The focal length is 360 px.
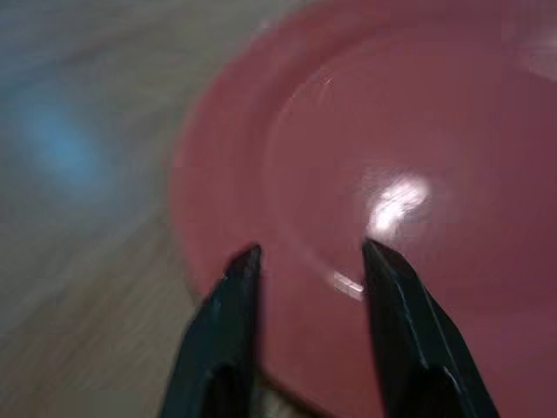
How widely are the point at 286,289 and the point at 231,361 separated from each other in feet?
0.132

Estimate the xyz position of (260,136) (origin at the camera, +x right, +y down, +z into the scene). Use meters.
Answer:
(-0.010, -0.031, 0.151)

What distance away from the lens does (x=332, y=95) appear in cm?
15.8

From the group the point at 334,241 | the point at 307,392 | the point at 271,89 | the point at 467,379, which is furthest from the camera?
the point at 271,89

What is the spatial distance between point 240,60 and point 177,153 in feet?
0.197

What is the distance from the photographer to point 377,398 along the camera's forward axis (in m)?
0.085

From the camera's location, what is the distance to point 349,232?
120 millimetres

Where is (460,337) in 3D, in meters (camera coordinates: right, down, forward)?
(0.035, 0.025, 0.071)

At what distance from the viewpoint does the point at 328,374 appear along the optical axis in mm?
89

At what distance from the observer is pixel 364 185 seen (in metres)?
0.128

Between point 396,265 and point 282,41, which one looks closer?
point 396,265

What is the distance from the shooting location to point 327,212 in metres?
0.125

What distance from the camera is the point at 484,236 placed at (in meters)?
0.111

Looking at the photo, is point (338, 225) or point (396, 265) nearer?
point (396, 265)

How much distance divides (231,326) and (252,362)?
0.033 feet

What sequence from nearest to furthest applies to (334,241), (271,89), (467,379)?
1. (467,379)
2. (334,241)
3. (271,89)

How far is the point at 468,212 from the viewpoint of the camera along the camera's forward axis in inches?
4.54

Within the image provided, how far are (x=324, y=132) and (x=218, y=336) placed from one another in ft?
0.321

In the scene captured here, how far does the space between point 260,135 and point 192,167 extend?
0.109 ft

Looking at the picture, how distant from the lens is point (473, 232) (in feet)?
0.368

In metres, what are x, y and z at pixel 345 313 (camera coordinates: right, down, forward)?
(0.018, 0.029, 0.102)

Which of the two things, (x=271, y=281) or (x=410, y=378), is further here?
(x=271, y=281)

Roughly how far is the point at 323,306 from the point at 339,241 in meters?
0.024
